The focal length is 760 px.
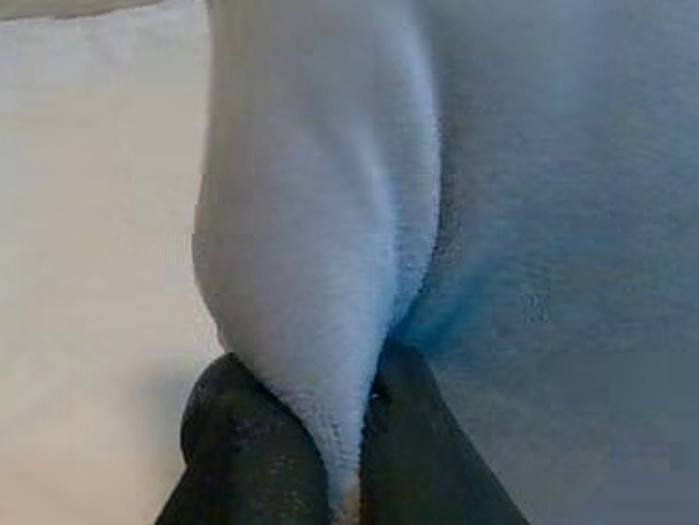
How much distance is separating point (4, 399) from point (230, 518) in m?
0.396

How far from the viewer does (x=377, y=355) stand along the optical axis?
80mm

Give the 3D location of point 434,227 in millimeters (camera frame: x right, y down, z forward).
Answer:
(10, -4, 90)

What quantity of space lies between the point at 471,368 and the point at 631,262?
0.93 inches

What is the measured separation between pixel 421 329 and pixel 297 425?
0.029 meters

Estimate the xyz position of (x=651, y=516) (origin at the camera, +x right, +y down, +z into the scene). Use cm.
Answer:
(3.8, 3.2, 9.7)

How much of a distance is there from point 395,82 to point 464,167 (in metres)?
0.013

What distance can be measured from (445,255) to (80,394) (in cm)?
36.8

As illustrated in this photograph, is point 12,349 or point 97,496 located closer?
point 97,496

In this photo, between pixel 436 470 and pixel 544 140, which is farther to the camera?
pixel 544 140

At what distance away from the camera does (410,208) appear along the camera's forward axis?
87mm

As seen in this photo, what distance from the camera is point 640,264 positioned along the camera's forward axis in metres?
0.098

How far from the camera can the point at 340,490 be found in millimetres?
71

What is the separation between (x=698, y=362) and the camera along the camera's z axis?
98 millimetres

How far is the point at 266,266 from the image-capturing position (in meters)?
0.080

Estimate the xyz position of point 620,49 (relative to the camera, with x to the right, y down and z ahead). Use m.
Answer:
(0.031, -0.025, 0.094)

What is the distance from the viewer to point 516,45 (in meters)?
0.092

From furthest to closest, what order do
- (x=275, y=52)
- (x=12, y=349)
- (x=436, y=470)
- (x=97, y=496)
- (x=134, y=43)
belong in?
1. (x=134, y=43)
2. (x=12, y=349)
3. (x=97, y=496)
4. (x=275, y=52)
5. (x=436, y=470)

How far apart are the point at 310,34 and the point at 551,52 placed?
2.8cm

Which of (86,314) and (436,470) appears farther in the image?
(86,314)

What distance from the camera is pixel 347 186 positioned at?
3.28 inches

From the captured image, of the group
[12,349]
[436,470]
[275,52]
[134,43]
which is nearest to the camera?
[436,470]

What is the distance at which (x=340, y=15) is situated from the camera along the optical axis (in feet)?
0.291
